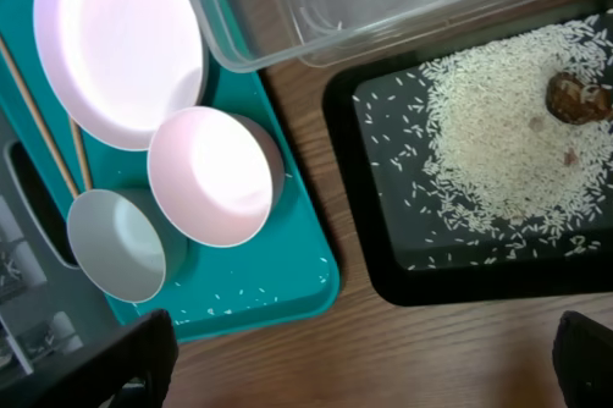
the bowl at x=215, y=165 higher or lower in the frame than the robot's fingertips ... Higher
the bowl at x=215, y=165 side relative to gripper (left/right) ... Left
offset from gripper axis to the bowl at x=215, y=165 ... 13.6 centimeters left / 6.1 centimeters down
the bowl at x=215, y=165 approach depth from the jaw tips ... 26.3 centimeters
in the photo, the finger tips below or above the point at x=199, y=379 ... Above
